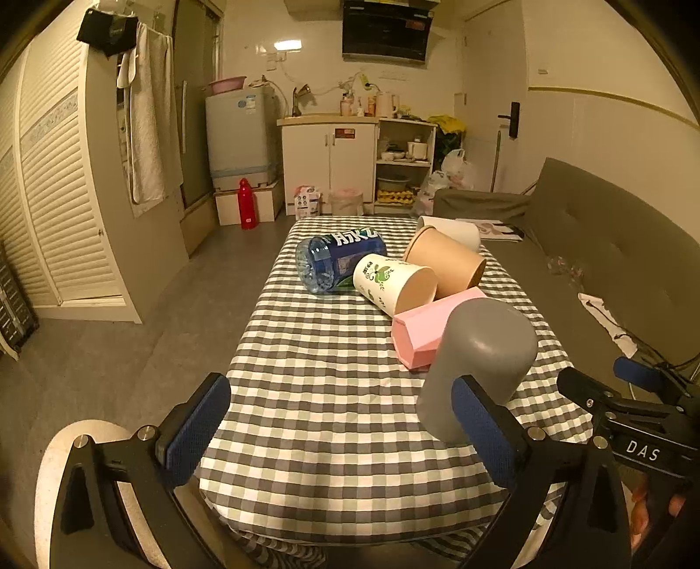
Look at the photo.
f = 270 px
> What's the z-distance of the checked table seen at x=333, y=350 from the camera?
27cm
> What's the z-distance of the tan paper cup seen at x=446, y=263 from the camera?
29cm
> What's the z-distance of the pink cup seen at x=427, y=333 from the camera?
22cm
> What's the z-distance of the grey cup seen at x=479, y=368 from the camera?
14cm
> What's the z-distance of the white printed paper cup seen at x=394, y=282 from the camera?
27cm
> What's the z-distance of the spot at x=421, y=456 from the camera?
17cm
